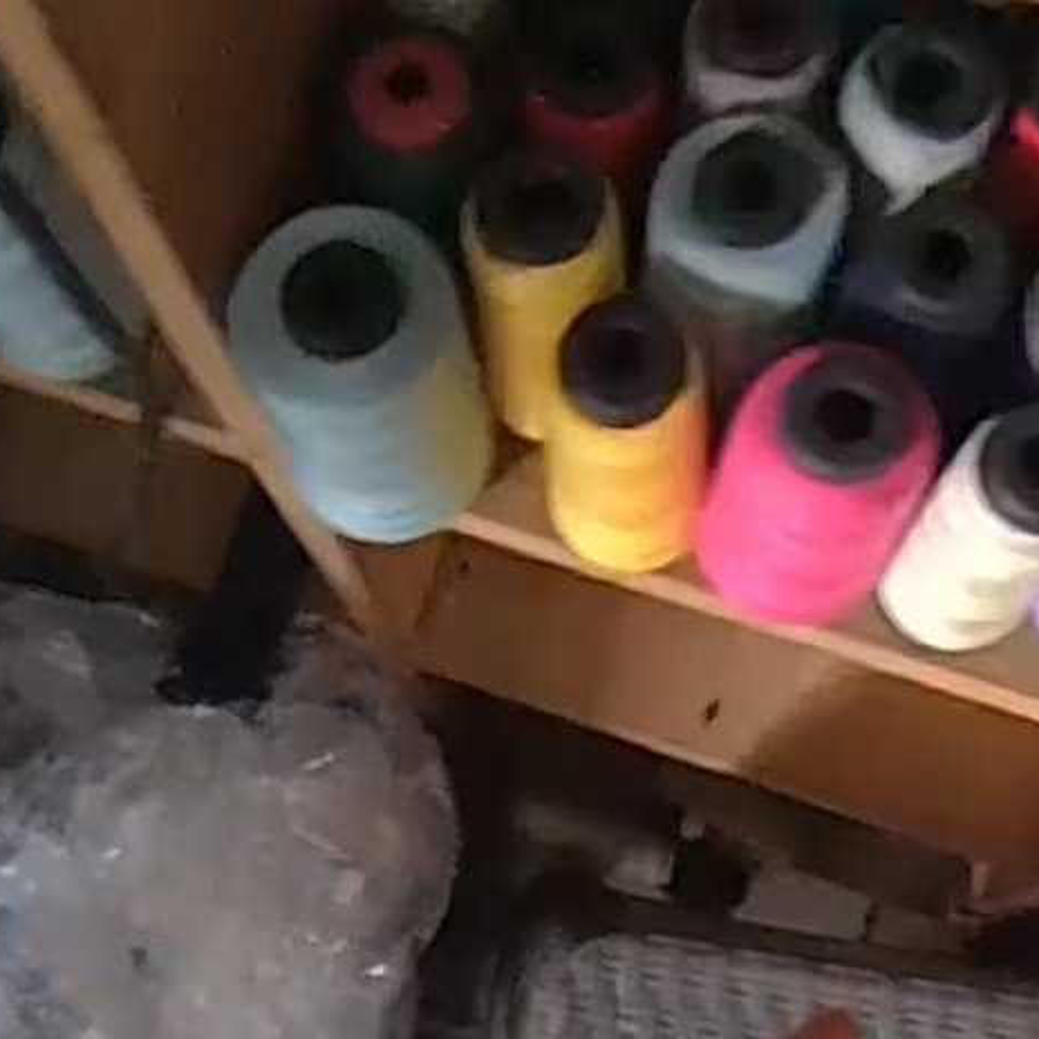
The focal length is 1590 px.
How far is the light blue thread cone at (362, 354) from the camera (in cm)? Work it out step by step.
Endpoints: (308, 208), (418, 539)
Real size ≈ 9.2 cm
Apparent size = √((418 − 308)² + (539 − 208)²) = 349 px
Depth = focal length × real size ÷ apparent size = 1590 × 9.2 ÷ 349 = 41.9 cm
